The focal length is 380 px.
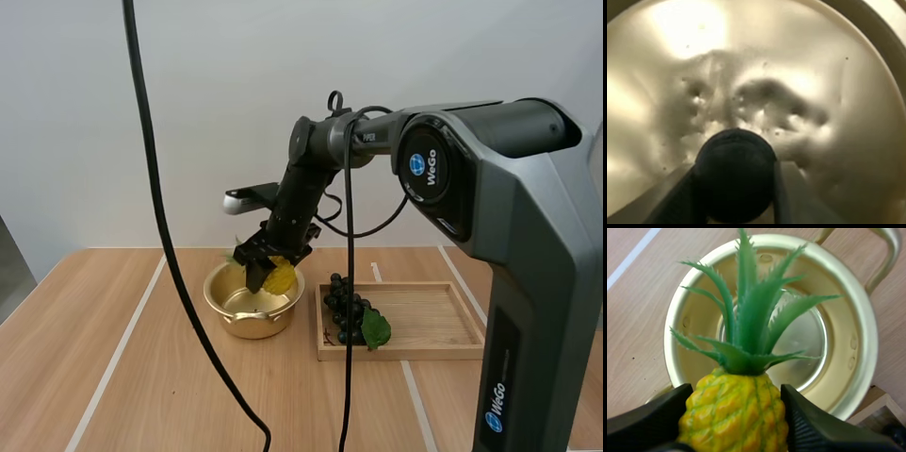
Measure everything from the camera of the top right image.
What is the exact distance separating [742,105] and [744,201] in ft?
0.165

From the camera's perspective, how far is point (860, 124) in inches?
6.49

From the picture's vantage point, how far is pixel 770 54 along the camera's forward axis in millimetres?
166

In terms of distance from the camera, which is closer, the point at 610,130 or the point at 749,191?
the point at 749,191

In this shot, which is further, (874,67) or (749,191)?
(874,67)

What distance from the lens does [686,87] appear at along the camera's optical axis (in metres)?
0.166

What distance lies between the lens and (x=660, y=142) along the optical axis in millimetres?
165

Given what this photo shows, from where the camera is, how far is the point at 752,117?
0.538 feet

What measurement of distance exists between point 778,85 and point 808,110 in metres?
0.017

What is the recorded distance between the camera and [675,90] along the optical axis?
6.53 inches

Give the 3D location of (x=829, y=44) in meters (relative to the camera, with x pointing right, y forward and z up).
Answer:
(0.033, 0.167, 0.030)

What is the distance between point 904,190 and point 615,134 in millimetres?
127

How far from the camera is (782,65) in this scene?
0.166 m

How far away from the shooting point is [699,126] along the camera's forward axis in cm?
16.4

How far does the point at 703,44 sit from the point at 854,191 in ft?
0.300

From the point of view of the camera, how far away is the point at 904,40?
0.157 metres

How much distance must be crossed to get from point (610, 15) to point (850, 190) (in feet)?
0.424

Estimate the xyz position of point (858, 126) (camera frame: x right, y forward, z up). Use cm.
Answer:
(4.5, 16.5, -0.6)

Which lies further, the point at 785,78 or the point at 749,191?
the point at 785,78

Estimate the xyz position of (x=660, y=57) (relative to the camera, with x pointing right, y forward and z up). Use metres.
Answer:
(-0.041, 0.167, 0.024)

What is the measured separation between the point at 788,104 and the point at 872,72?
40mm
